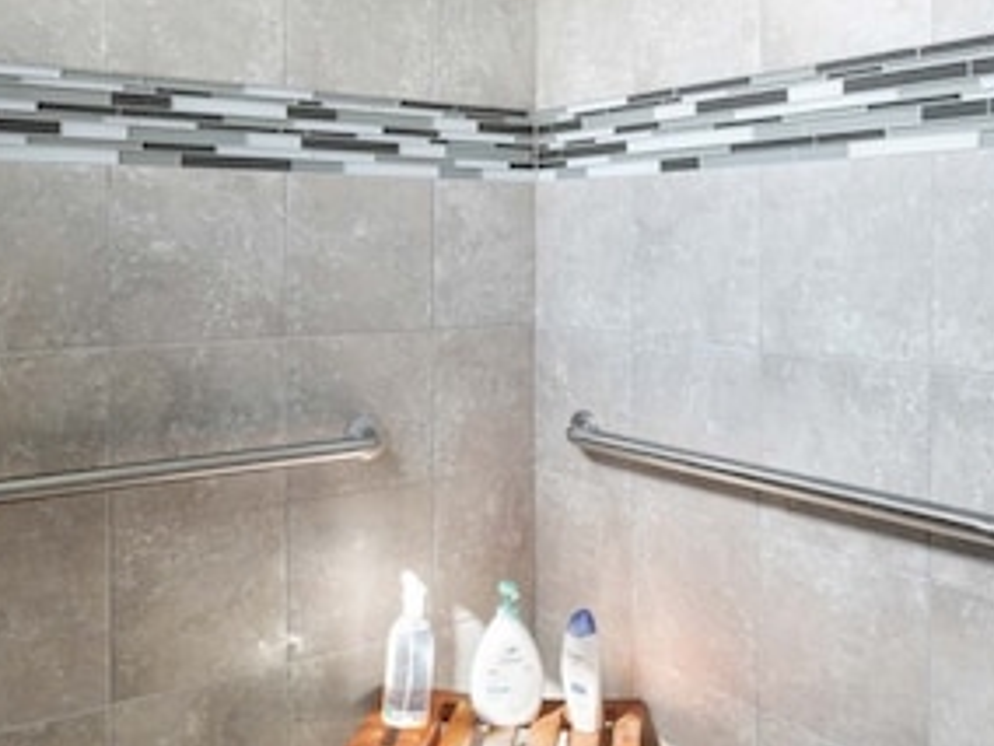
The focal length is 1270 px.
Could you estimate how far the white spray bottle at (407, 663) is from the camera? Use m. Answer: I'd estimate 1.82m.
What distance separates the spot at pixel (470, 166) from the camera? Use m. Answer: The spot at pixel (470, 166) sits about 1.97m away.
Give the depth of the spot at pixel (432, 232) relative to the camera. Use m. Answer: 1.94m, roughly.
